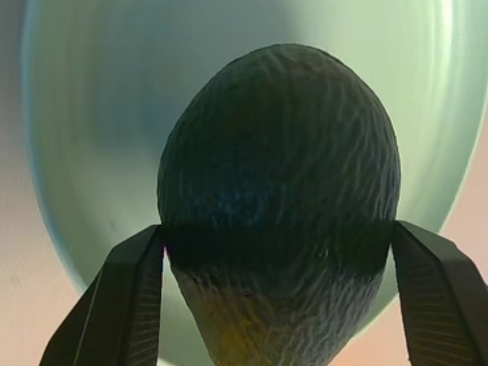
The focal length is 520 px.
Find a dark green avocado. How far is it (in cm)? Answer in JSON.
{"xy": [279, 169], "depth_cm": 10.1}
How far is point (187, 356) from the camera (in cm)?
17.3
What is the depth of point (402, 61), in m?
0.204
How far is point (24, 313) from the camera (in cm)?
13.8
